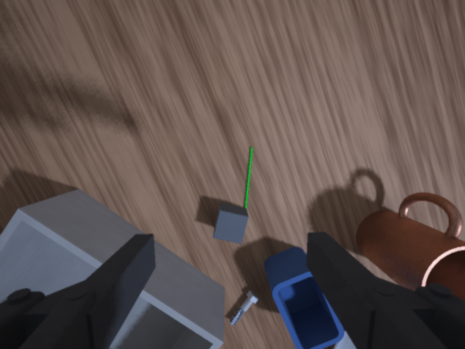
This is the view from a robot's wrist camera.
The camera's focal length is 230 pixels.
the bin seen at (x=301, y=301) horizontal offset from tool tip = Right: 101 millimeters
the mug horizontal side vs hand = Right
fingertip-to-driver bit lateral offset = Right: 23 millimeters
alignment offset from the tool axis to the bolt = Right: 19 millimeters; down: 177 millimeters
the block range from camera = 272 millimeters
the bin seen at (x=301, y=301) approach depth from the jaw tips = 190 millimeters
